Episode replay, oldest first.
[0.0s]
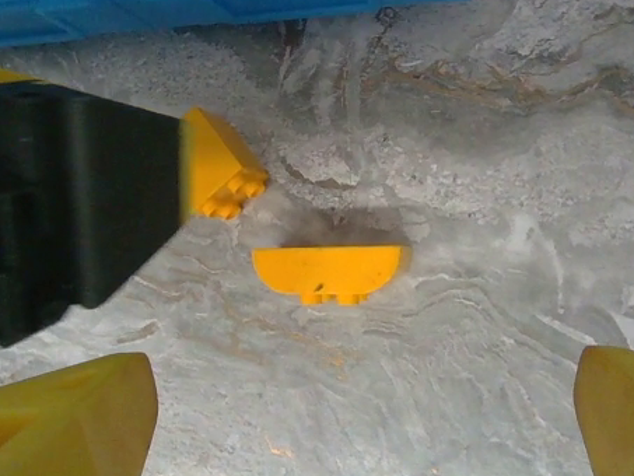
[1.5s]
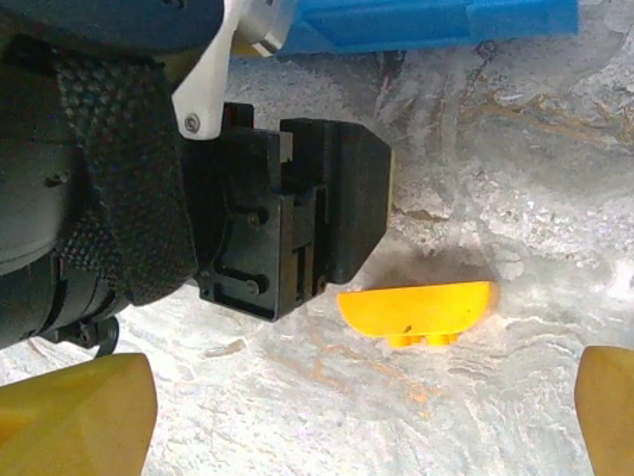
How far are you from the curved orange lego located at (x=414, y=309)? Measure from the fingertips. I'd put it at 127 mm.
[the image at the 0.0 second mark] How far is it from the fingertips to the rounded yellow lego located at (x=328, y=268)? Estimated at 129 mm.
